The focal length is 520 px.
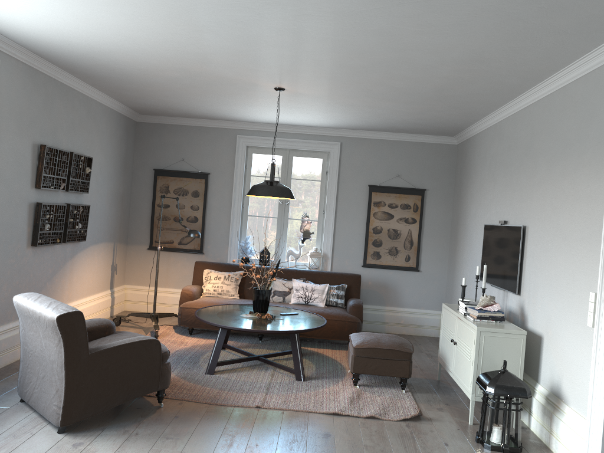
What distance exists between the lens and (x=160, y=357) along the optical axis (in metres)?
3.78

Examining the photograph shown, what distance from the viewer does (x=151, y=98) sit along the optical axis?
239 inches

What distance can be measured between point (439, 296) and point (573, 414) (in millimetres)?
3740

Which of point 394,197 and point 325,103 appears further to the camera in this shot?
point 394,197

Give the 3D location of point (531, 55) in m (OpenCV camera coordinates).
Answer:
(1.59, -1.16, 3.64)

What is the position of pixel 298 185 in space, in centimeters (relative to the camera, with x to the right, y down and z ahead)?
(-5, -52, 730)

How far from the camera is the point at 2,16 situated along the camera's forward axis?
3.68m

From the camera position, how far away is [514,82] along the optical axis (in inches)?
170

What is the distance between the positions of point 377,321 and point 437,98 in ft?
11.0

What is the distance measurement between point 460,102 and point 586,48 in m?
1.75

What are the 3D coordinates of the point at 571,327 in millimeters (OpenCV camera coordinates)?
(1857, 721, 3607)

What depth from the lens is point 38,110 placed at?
15.9 ft

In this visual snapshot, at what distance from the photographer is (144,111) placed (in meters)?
7.00

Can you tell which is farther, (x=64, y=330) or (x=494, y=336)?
(x=494, y=336)

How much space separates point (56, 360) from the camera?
335cm

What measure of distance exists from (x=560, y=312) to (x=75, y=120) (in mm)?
4958

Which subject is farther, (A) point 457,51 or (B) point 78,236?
(B) point 78,236

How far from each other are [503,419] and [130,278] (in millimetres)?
5377

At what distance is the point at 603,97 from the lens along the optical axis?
3424 mm

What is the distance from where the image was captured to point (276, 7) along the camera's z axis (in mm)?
3145

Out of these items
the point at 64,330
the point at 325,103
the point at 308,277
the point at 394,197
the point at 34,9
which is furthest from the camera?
the point at 394,197

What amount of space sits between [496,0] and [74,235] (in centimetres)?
466

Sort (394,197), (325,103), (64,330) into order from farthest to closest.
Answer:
(394,197) → (325,103) → (64,330)
